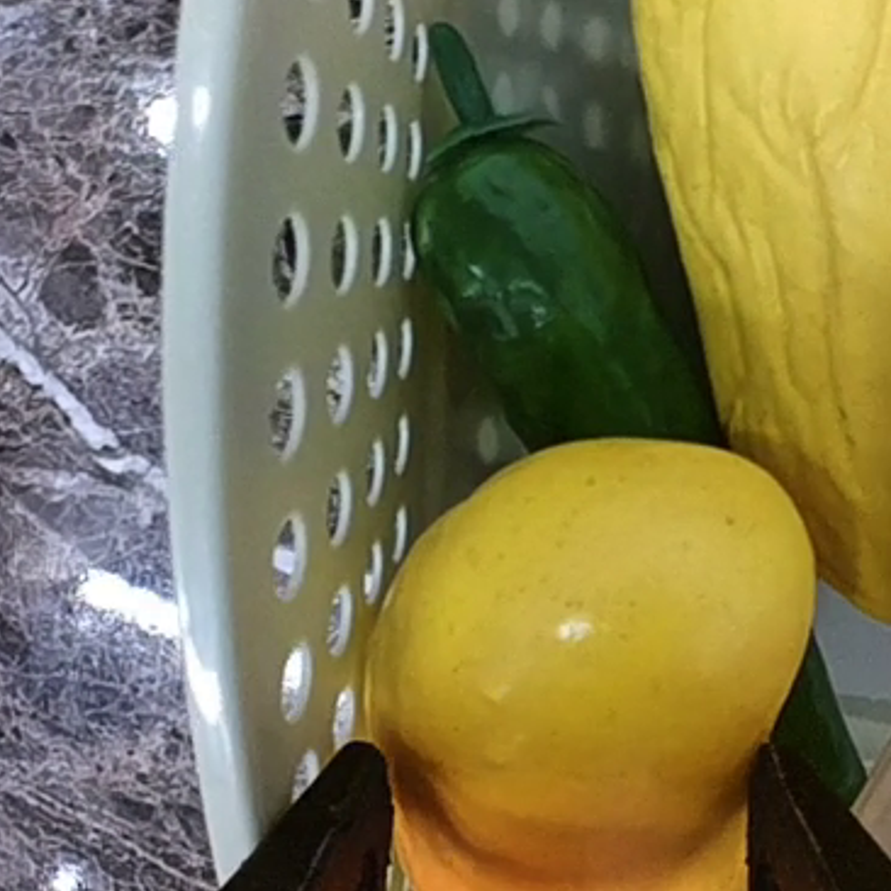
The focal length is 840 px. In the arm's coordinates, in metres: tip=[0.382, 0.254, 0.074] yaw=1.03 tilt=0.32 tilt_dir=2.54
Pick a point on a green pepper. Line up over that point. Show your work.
Green pepper: at (527, 256)
Going straight down, the gripper lands at: (569, 784)
Error right in the image ≈ -0.004 m
Error up in the image ≈ 0.063 m
Image right, in the arm's axes = (cos(yaw), sin(yaw)) = (cos(1.03), sin(1.03)) = (0.515, 0.857)
Image up, in the arm's axes = (-sin(yaw), cos(yaw)) = (-0.857, 0.515)
Move = error right × image right + error up × image up = -0.004 × (0.515, 0.857) + 0.063 × (-0.857, 0.515) = (-0.056, 0.029) m
Target = tip + move = (0.382, 0.254) + (-0.056, 0.029) = (0.326, 0.283) m
Length of the move = √((-0.056)² + 0.029²) = 0.063 m
Lined up to begin with (within 0.02 m)? 0.063 ≥ 0.02, so no
